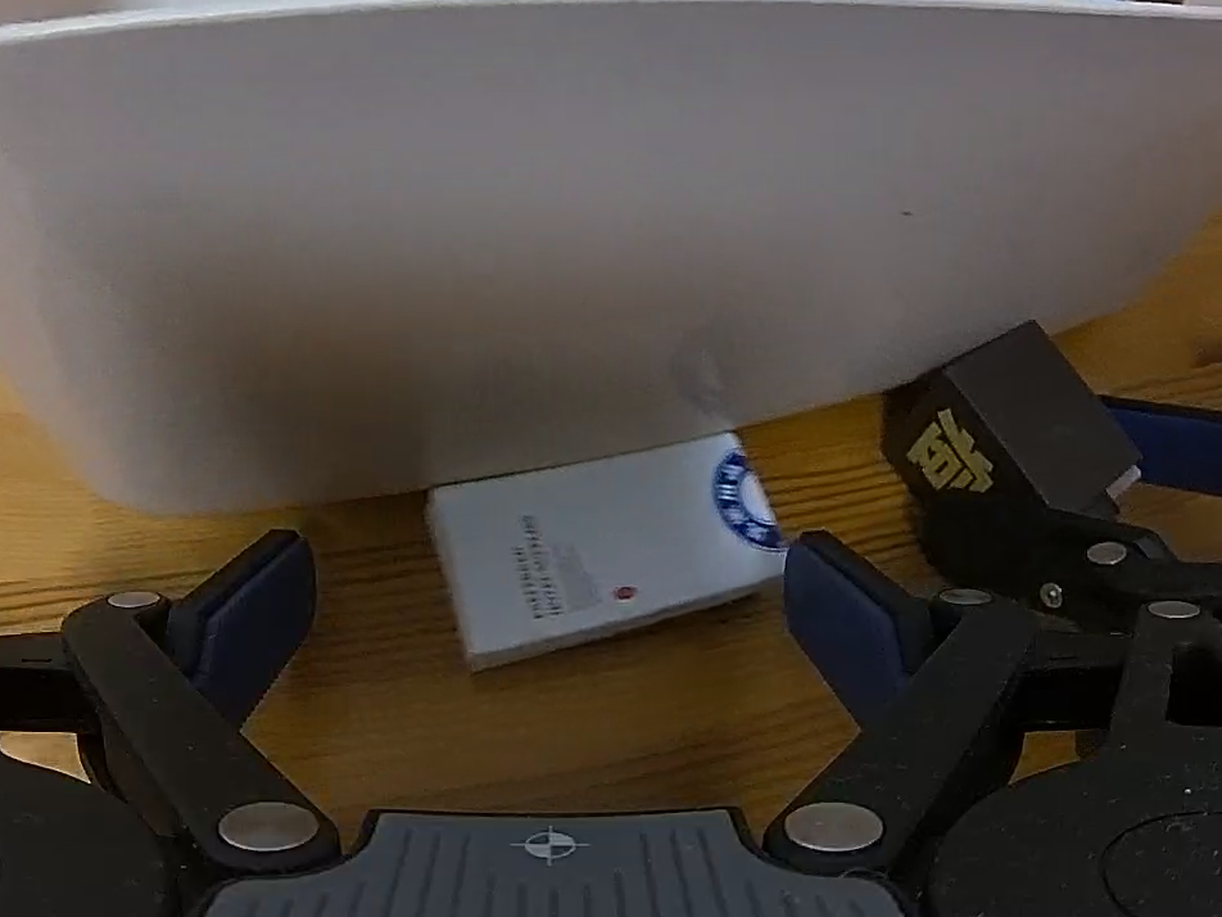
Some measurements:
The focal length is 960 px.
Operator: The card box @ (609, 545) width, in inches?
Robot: 1.2 in.
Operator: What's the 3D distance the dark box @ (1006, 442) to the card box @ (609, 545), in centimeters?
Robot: 7.6 cm.
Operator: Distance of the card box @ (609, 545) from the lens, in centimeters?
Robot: 16.3 cm.
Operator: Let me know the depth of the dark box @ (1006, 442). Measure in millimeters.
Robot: 163 mm.
